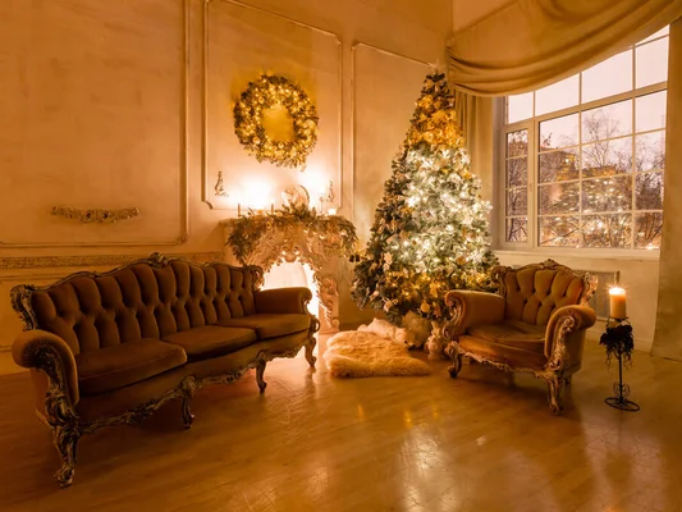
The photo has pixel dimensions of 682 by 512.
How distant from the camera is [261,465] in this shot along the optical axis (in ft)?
7.51

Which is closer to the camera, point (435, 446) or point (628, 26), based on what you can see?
point (435, 446)

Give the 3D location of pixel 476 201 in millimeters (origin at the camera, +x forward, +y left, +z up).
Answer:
(4959, -1490, 598)

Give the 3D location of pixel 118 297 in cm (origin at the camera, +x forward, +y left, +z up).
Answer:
(305, 150, -28)

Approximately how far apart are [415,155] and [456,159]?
45 centimetres

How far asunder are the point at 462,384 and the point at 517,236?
3302 millimetres

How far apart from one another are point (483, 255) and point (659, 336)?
179 cm

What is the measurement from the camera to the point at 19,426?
279 centimetres

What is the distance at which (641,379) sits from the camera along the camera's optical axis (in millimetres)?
3635

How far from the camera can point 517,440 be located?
8.37 ft

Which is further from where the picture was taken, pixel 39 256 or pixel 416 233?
pixel 416 233

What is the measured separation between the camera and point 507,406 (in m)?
3.07

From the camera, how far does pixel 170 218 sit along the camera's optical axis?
4640 mm

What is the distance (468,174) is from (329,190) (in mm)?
1736

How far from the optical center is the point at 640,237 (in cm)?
484

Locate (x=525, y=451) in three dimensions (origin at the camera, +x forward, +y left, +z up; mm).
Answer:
(2428, -991, -1051)

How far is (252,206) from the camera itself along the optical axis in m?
5.18

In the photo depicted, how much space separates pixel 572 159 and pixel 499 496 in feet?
15.3

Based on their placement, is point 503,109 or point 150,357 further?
point 503,109

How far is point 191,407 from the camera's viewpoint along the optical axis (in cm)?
310

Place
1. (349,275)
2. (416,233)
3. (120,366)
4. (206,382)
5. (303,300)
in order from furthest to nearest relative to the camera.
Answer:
1. (349,275)
2. (416,233)
3. (303,300)
4. (206,382)
5. (120,366)

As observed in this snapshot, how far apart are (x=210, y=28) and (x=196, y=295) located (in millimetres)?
3008

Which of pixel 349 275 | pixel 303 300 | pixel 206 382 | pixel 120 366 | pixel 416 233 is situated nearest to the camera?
pixel 120 366
